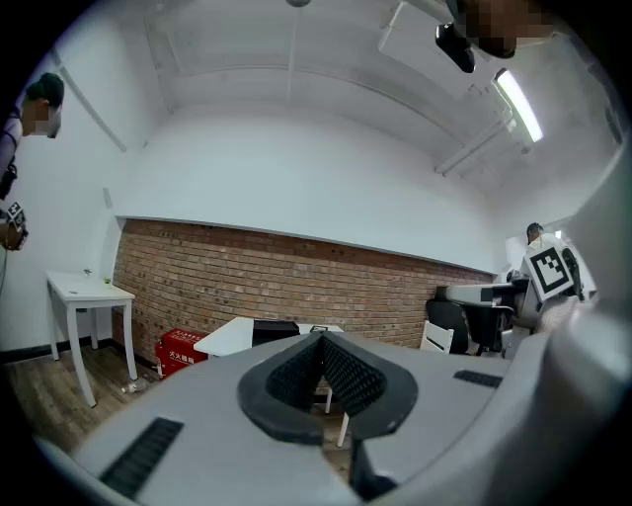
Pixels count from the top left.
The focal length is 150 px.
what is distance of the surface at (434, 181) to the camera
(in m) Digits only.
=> 1.573
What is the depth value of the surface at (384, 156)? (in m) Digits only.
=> 1.433
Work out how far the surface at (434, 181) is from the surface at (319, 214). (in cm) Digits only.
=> 174.6
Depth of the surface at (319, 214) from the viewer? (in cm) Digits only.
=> 114.2
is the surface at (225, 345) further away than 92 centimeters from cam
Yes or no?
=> No
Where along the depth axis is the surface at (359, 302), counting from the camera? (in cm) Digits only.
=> 121.7
